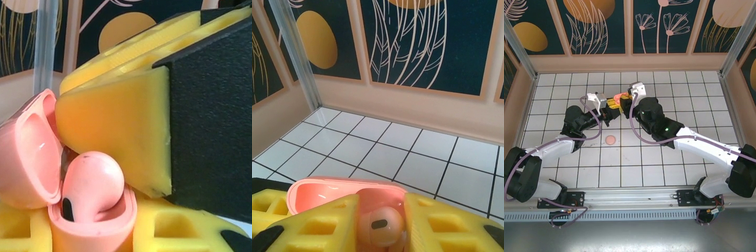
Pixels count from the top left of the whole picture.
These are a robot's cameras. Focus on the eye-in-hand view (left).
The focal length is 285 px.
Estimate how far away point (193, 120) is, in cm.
6.7
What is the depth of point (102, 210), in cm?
6.7
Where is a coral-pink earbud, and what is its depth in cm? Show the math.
Location: (92, 187)
Endpoints: (62, 186), (123, 186)
Span in the image = 123 - 62 = 61 px
Real span ≈ 1.5 cm
Distance from the camera = focal length * real span / span in the image = 285 * 1.5 / 61 = 7.0 cm
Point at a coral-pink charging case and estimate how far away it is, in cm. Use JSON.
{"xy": [90, 236], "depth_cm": 5.9}
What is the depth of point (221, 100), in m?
0.066
